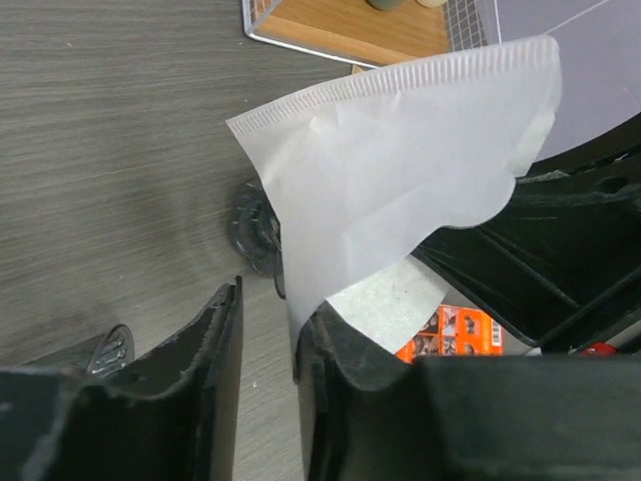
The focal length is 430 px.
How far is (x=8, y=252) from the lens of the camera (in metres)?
0.28

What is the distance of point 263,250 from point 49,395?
354 mm

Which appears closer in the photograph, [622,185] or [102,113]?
[622,185]

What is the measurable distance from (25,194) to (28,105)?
2.63 inches

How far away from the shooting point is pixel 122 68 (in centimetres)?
34.1

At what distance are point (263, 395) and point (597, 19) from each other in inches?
24.15

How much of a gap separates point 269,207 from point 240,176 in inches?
1.61

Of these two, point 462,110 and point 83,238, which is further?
point 83,238

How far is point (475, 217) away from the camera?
0.15 meters

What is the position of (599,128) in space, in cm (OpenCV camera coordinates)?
(37.0, -14.9, 61.2)

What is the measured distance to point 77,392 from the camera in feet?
0.11

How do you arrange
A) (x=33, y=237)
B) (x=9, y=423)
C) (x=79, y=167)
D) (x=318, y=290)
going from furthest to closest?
(x=79, y=167) → (x=33, y=237) → (x=318, y=290) → (x=9, y=423)

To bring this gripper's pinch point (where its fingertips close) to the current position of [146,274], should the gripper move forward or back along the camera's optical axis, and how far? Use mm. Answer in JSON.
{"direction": "forward", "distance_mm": 183}

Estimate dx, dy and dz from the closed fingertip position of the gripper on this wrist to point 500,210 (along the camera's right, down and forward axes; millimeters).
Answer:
(82, -29, 13)

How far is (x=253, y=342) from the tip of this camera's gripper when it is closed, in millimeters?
244

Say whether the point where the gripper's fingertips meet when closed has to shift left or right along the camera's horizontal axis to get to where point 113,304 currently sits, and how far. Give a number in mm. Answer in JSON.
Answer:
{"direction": "left", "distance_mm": 139}

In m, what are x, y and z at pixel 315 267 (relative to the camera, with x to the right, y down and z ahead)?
(-0.002, 0.008, 0.139)

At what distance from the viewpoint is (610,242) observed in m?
0.16

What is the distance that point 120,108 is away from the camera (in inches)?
13.20

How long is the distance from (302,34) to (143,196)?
0.24 meters

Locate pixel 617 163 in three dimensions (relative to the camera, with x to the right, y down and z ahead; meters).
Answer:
(0.099, -0.026, 0.154)

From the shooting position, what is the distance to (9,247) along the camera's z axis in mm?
278

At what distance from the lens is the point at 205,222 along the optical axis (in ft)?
1.20

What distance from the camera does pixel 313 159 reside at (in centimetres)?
14.6

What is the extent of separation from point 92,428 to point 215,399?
0.179ft

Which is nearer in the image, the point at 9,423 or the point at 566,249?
the point at 9,423

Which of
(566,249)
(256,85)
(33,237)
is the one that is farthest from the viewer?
(256,85)
